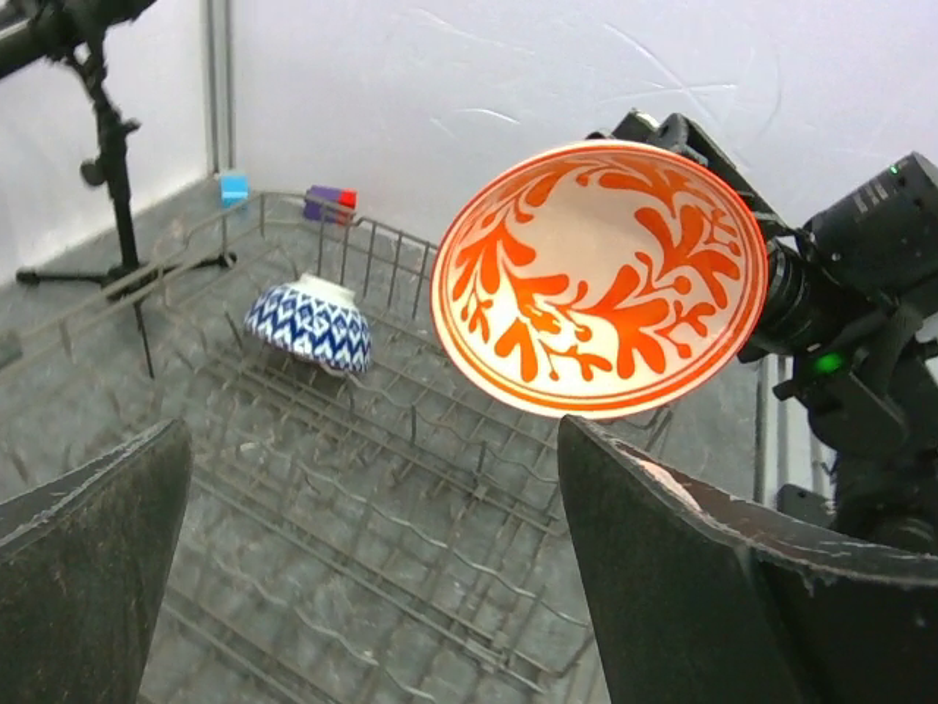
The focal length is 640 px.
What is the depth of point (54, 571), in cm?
8.6
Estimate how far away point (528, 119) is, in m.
0.67
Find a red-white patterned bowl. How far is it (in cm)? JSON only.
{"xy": [601, 275], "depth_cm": 25.7}
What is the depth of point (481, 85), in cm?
67.0
